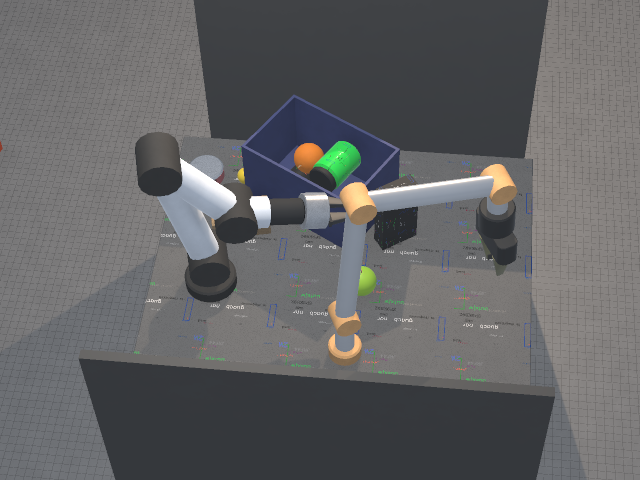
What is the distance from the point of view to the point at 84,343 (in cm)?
368.0

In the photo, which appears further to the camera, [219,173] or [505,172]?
[219,173]

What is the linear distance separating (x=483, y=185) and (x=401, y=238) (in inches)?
20.25

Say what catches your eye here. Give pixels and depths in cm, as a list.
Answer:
- jar (335,166): 295.3 cm

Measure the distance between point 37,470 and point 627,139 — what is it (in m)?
2.060

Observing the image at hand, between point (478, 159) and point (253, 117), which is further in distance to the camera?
point (253, 117)

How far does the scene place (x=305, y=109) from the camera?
306.7cm

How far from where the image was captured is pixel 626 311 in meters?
3.708

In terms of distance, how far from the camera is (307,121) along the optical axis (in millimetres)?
3096

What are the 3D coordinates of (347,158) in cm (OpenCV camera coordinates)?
(6.3, -18.6, 297.4)

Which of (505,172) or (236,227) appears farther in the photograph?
(236,227)

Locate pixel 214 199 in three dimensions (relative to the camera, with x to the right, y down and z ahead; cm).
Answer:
(-21.5, -8.3, 266.5)

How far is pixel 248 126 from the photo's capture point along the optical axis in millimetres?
3620

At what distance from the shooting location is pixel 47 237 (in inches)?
154.33

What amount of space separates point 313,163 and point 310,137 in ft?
0.491

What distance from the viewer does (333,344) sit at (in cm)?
279.1

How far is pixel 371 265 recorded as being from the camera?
9.723 feet

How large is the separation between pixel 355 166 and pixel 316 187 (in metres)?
0.149
